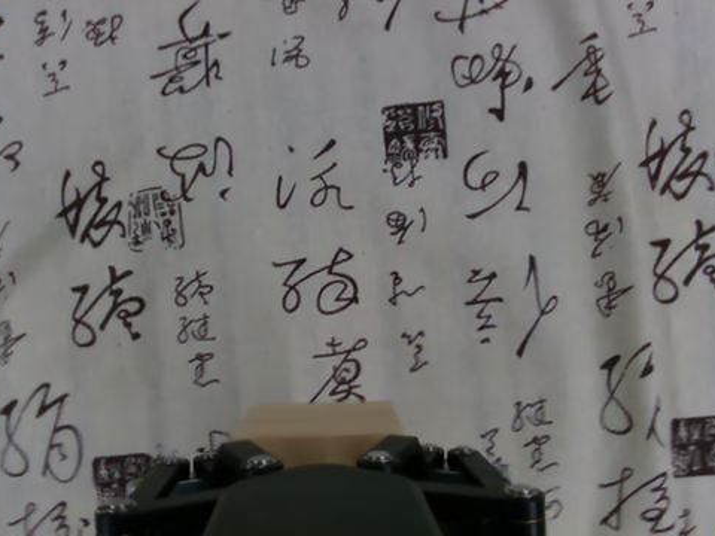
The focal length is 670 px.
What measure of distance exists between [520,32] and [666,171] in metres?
0.098

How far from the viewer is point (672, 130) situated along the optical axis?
33.4cm

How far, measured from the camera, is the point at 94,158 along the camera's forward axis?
331mm

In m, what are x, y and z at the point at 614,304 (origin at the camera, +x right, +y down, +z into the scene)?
(0.124, 0.018, 0.334)

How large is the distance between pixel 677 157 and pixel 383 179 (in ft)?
0.464

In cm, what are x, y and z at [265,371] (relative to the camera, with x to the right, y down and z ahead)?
(-4.6, 5.2, 33.5)

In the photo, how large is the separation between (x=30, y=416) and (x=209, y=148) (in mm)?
164

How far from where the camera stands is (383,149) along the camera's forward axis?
33.3 cm

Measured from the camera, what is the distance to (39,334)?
1.094 feet

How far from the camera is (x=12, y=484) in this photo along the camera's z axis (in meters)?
0.335

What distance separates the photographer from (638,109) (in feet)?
1.095

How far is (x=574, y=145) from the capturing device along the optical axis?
333mm

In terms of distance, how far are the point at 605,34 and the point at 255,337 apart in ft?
0.738

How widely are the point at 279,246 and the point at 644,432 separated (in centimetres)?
20.0

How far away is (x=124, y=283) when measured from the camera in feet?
1.089

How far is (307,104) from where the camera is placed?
33.2 centimetres

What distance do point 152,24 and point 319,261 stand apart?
0.470ft

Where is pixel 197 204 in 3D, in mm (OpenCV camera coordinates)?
(-80, -32, 332)
